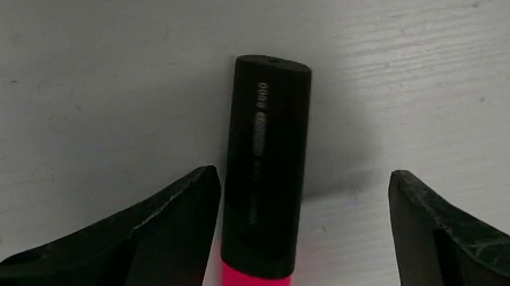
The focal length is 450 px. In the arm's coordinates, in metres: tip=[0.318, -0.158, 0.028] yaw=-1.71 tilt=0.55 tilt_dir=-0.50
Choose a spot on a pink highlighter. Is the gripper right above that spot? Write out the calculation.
Pink highlighter: at (269, 117)
Where the gripper would land: (302, 179)
Gap right in the picture ≈ -0.010 m
Gap up in the picture ≈ 0.024 m
Picture right, in the arm's axes = (cos(yaw), sin(yaw)) = (cos(-1.71), sin(-1.71)) = (-0.139, -0.990)
Picture up, in the arm's axes = (-sin(yaw), cos(yaw)) = (0.990, -0.139)
Move = gap right × picture right + gap up × picture up = -0.010 × (-0.139, -0.990) + 0.024 × (0.990, -0.139) = (0.025, 0.007) m
New position = tip + move = (0.318, -0.158) + (0.025, 0.007) = (0.343, -0.151) m
Length of the move = √(0.025² + 0.007²) = 0.026 m
Lined up (within 0.02 m)? 0.026 ≥ 0.02, so no
